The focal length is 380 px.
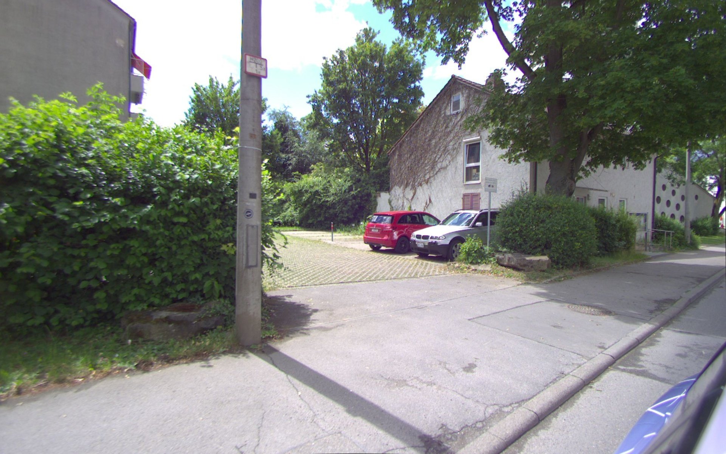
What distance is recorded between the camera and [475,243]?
10873 millimetres

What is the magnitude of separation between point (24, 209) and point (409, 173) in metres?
20.9

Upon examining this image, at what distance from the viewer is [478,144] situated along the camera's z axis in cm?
2132

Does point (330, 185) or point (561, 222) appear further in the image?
point (330, 185)

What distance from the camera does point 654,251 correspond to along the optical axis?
1759 centimetres

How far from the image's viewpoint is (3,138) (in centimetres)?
411

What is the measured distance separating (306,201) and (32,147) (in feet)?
77.7

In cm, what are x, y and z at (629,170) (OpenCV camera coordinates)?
(1543, -287, 2135)

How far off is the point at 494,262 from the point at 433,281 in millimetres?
3026

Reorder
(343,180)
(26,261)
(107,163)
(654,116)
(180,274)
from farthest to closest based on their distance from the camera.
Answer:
1. (343,180)
2. (654,116)
3. (180,274)
4. (107,163)
5. (26,261)

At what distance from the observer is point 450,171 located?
20.5 m

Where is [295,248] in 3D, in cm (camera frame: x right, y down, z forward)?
(-237, 94, 1430)

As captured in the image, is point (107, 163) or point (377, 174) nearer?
point (107, 163)

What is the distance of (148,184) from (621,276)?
34.7 feet

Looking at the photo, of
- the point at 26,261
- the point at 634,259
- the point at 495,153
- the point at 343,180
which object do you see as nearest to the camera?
the point at 26,261

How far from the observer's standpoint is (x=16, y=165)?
3909 mm

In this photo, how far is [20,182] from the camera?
3937 mm

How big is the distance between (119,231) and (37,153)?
1091 mm

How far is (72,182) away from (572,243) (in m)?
10.7

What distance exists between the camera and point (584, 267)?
1045 cm

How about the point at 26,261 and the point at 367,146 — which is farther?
the point at 367,146

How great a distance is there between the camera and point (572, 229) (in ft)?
32.8

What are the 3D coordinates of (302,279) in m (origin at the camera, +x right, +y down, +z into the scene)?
(-1.19, 1.18, 8.03)
